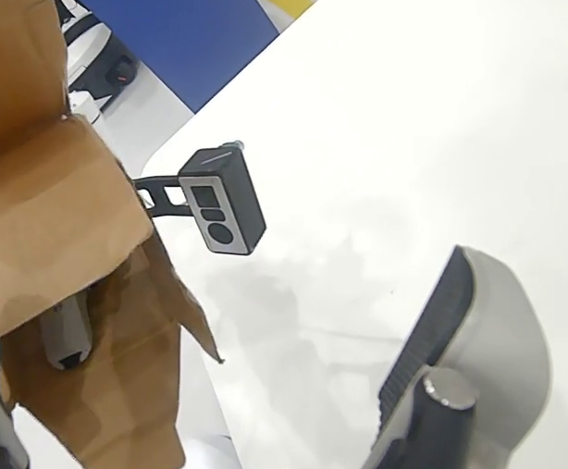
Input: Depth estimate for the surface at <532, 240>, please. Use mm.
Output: 385 mm
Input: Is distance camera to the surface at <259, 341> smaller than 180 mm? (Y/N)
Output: N
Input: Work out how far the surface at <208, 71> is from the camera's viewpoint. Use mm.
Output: 1648 mm
